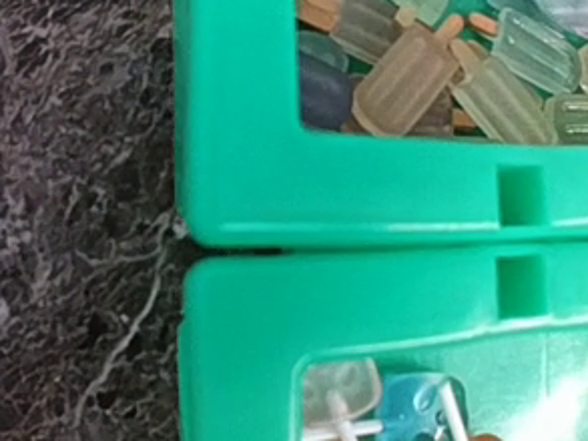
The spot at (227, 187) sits 0.063m from the camera.
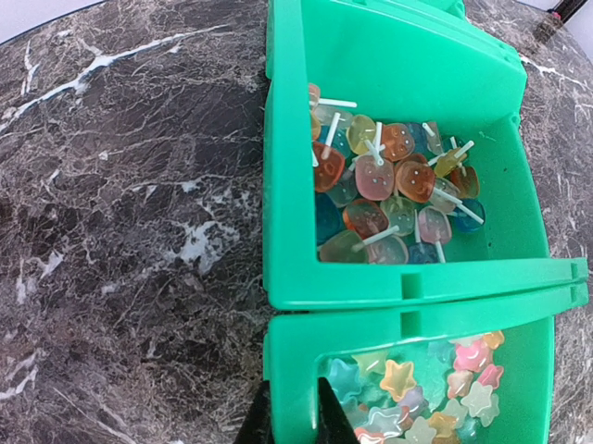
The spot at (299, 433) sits 0.063m from the camera.
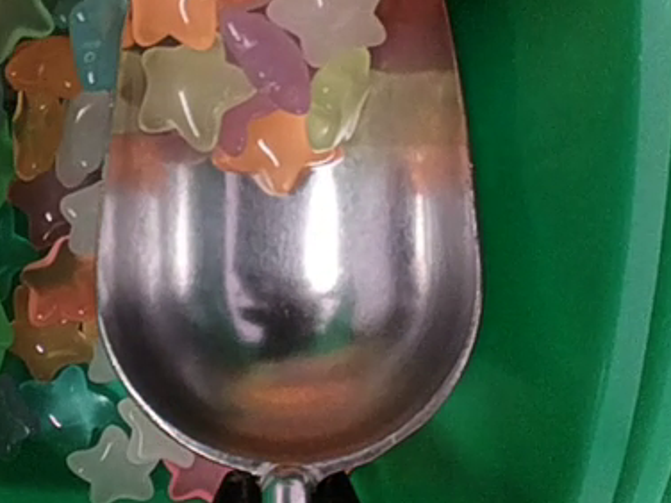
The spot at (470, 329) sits 0.093m from the camera.
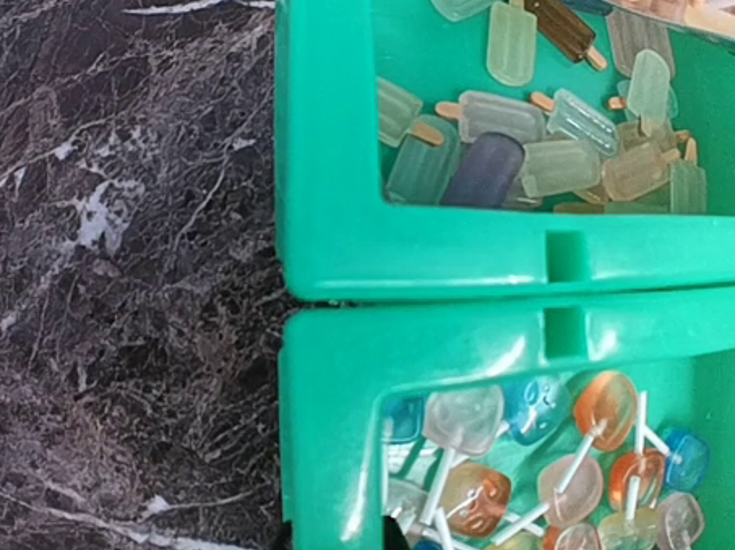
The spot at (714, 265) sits 0.079m from the camera.
